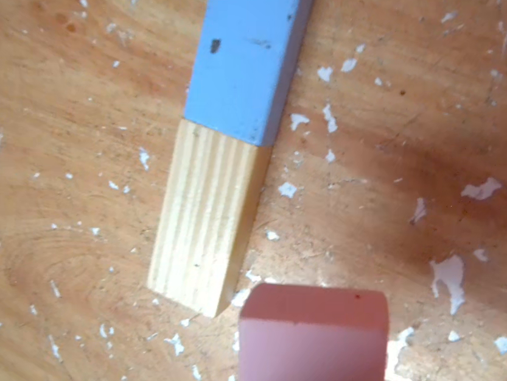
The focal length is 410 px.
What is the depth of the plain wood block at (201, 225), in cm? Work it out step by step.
Actual span ≈ 5.9 cm
Edge pixels: (182, 303), (225, 135)
Span in the image = √((225 - 182)² + (303 - 135)²) = 173 px
Depth = focal length · actual span / span in the image = 410 · 5.9 / 173 = 14.0 cm
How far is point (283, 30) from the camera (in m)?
0.125
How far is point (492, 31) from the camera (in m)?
0.126
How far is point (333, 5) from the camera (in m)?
0.135
